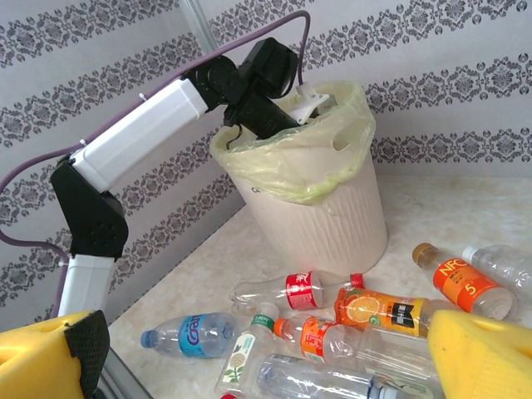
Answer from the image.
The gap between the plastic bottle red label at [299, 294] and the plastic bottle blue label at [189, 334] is 14.2 cm.
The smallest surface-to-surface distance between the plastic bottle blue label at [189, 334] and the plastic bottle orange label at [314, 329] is 16.5 cm.
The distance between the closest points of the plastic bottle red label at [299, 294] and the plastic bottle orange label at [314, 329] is 4.9 cm.
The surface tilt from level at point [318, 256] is 85°.
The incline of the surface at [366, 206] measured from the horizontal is 85°.
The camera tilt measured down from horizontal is 26°.
